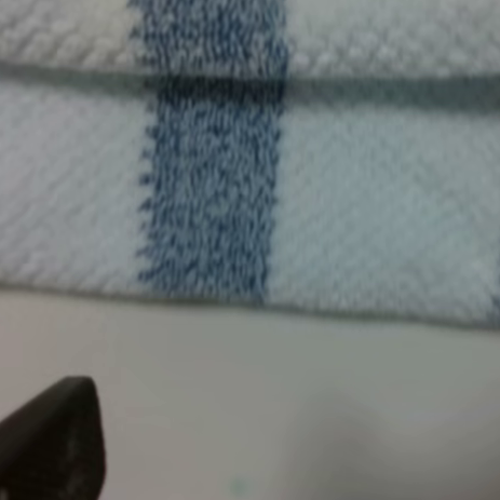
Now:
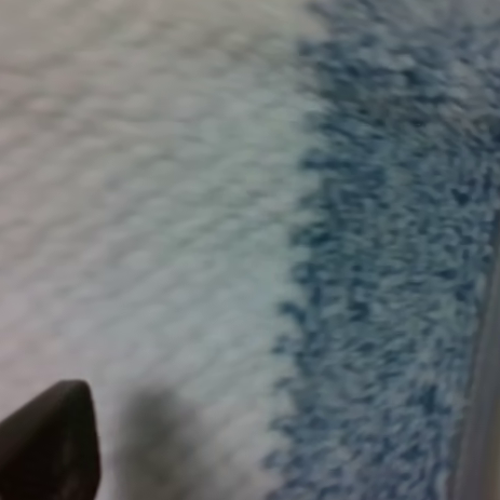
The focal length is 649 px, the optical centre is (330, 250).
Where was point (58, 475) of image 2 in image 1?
on the gripper
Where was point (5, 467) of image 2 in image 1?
on the gripper
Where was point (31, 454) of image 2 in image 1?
on the gripper
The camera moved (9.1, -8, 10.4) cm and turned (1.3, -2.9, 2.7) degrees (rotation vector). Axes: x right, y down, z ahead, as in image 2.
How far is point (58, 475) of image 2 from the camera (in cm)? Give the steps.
In image 1: it moves with the camera, so can't triangulate
Depth by eye: about 10.0 cm
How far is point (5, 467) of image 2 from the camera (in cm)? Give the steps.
In image 1: it moves with the camera, so can't triangulate
Depth by eye: about 8.8 cm
